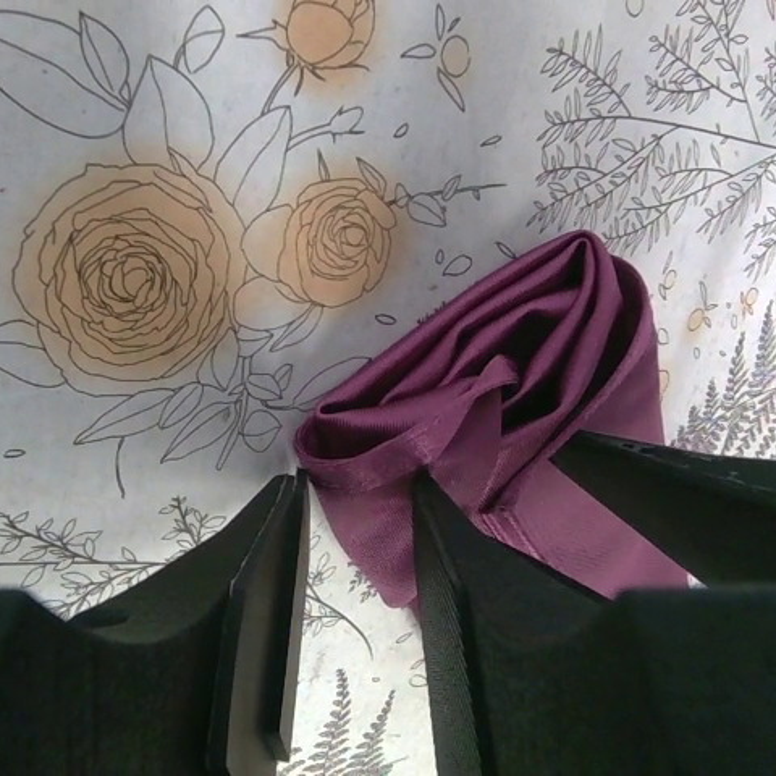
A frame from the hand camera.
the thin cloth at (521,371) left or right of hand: Right.
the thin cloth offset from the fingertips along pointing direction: 1 inch.
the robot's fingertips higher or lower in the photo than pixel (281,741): Higher.
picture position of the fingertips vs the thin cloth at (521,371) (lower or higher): Lower.
